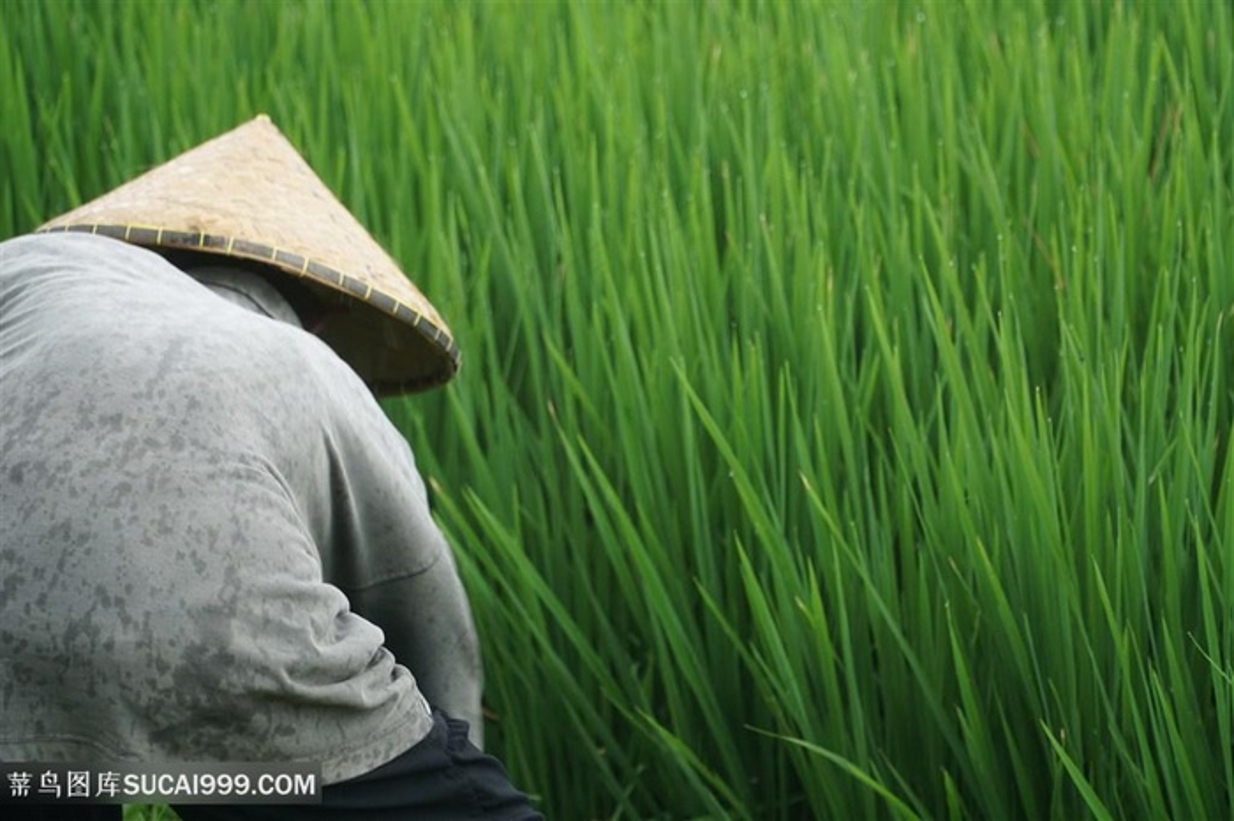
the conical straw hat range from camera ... 2.4 m
